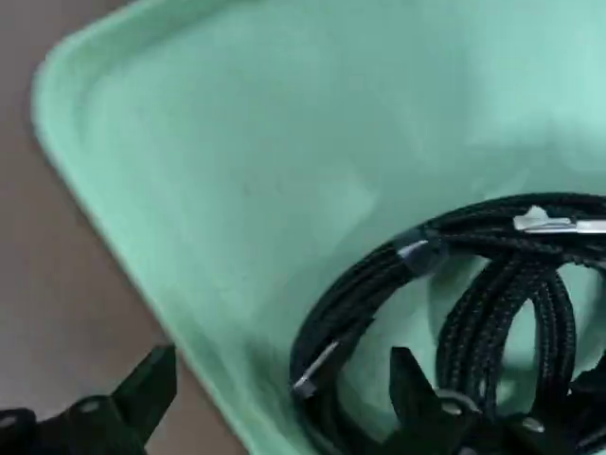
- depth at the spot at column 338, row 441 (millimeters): 186
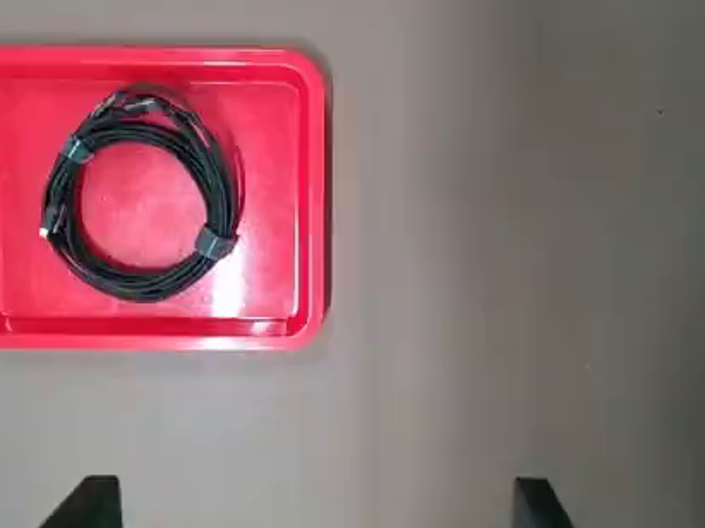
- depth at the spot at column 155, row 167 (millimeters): 612
